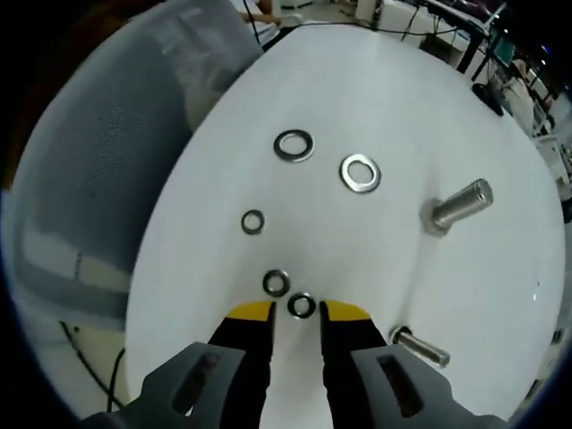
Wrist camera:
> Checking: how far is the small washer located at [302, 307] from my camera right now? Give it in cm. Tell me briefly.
12.3cm from the camera.
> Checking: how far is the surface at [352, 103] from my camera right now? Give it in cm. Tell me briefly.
17.4cm from the camera.
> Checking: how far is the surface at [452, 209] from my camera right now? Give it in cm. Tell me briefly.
9.9cm from the camera.
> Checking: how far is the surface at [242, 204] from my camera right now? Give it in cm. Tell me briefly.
14.9cm from the camera.
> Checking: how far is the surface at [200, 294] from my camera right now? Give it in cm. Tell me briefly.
13.0cm from the camera.
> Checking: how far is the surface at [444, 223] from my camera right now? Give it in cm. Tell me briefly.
11.2cm from the camera.
